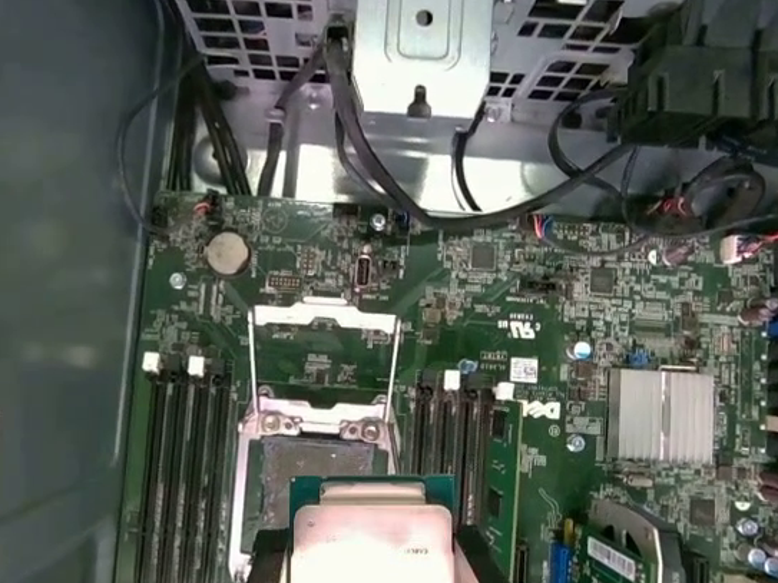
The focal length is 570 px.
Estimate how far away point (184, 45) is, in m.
0.270
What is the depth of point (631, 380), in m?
0.259
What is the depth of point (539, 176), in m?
0.292
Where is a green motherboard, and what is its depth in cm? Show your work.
Location: (482, 357)
Edges: (130, 401), (762, 432)
Apparent size = sqrt((762 - 130)^2 + (432 - 401)^2) = 633 px
Actual size ≈ 29.9 cm
Depth = focal length * actual size / apparent size = 570 * 29.9 / 633 = 26.9 cm
